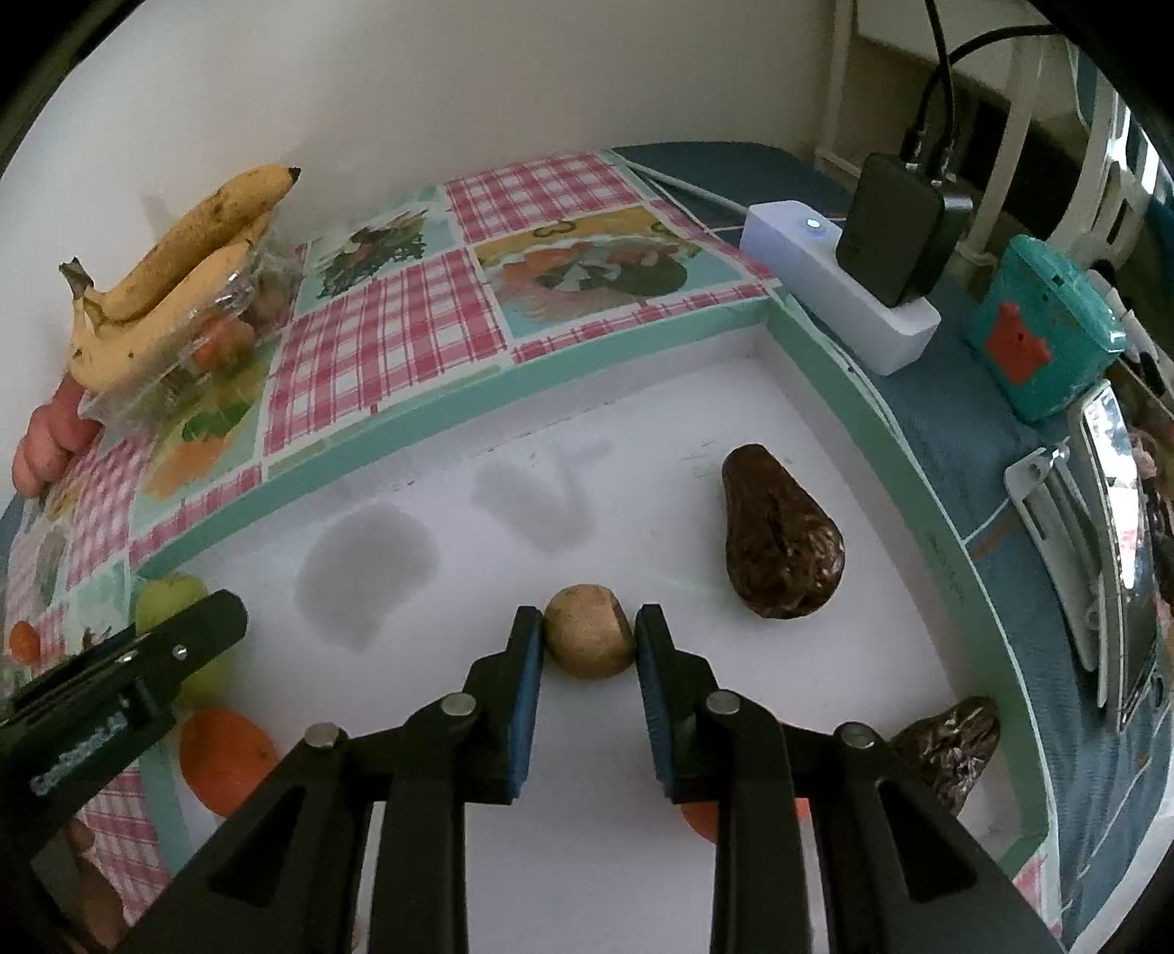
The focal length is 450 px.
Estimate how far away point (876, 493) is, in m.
0.132
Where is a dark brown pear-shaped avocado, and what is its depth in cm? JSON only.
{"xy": [784, 548], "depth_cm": 10.6}
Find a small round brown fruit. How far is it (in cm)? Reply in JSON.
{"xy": [588, 637], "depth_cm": 11.0}
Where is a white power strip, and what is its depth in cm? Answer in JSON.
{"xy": [789, 236], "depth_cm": 18.3}
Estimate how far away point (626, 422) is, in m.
0.160
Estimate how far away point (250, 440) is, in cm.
17.4
